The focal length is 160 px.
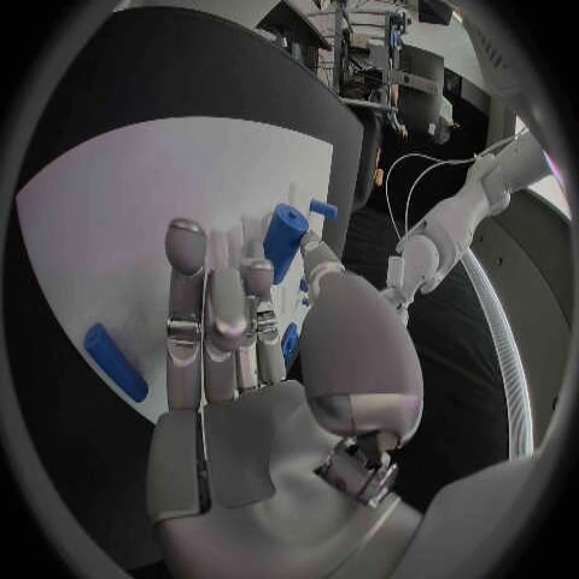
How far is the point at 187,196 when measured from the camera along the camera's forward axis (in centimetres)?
8.5

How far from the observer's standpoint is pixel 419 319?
39.97 inches

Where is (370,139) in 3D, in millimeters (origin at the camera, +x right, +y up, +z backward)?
(697, 966, -985)

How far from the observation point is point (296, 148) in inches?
6.50

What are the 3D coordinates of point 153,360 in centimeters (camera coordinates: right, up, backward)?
(-9.8, -4.3, -9.4)

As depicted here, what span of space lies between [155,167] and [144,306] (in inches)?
2.66

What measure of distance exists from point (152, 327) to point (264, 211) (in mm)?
129

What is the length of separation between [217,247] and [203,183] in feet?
0.138

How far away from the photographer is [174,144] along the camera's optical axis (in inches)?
2.57

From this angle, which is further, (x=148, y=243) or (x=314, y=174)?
(x=314, y=174)

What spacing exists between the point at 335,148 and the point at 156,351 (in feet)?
1.250

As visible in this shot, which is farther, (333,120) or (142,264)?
(333,120)

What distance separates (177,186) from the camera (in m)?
0.077

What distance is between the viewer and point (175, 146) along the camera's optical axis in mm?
67

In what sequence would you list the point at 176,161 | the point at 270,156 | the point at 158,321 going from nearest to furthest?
the point at 176,161 < the point at 158,321 < the point at 270,156

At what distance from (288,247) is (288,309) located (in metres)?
0.175

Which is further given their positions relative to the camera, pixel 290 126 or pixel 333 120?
pixel 333 120

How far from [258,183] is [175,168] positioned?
3.08 inches

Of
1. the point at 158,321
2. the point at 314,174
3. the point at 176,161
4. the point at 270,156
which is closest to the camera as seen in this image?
the point at 176,161

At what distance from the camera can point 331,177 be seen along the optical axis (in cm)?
30.1

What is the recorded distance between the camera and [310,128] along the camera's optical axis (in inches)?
7.12

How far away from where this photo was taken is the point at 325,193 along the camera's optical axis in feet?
0.938

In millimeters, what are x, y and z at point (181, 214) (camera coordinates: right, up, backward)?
(-65, 38, -86)
